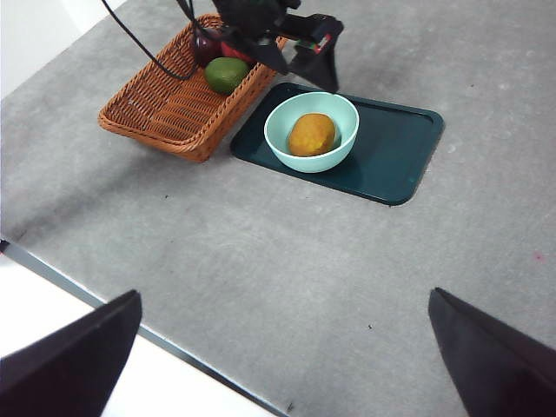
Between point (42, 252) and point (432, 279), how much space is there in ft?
1.61

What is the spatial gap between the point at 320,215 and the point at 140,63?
0.50 metres

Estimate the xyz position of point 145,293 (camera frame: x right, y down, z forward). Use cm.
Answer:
(-16.4, 10.1, 46.1)

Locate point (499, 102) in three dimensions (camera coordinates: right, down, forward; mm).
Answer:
(292, -142, 535)

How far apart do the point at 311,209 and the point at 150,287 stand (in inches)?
8.43

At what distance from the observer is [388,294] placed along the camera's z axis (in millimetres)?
409

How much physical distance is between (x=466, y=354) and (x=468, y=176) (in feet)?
1.38

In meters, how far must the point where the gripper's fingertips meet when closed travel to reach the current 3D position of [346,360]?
0.29

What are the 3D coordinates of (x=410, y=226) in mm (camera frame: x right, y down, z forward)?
(144, 22, 452)

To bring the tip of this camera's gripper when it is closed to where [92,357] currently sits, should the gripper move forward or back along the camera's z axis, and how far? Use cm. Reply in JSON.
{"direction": "back", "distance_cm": 2.6}

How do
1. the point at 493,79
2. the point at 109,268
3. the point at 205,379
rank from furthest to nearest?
the point at 493,79
the point at 109,268
the point at 205,379

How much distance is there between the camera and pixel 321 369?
0.38m

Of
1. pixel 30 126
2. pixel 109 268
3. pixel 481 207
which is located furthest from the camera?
pixel 30 126

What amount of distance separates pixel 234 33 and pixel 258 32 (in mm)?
31

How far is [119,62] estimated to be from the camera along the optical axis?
76.6cm

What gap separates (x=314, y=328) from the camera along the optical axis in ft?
1.32

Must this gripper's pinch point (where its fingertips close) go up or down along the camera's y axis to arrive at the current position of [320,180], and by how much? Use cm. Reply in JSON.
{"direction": "up", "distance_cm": 6.5}

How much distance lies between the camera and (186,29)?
66.6 centimetres

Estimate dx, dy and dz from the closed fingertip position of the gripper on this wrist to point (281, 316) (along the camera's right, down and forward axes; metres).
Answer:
(-0.005, 0.087, 0.293)

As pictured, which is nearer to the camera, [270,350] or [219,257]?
[270,350]

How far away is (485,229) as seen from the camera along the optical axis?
43.2 cm

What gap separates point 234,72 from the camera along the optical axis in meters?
0.59

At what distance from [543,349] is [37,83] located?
0.92 m

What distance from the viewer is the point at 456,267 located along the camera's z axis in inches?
16.30

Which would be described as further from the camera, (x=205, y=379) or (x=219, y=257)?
(x=219, y=257)

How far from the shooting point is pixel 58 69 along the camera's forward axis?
79.3cm

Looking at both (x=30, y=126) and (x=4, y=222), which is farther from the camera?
(x=30, y=126)
